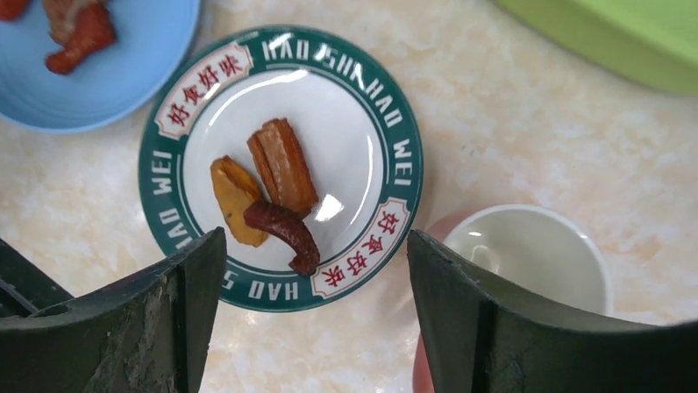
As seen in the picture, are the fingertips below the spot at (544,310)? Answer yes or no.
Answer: No.
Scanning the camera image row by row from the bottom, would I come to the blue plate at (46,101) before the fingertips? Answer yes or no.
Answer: No.
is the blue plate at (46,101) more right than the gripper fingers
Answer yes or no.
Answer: No
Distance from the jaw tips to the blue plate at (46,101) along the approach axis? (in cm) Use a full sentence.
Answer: The forward offset of the blue plate at (46,101) from the gripper's fingertips along the approach axis is 15.9 centimetres.
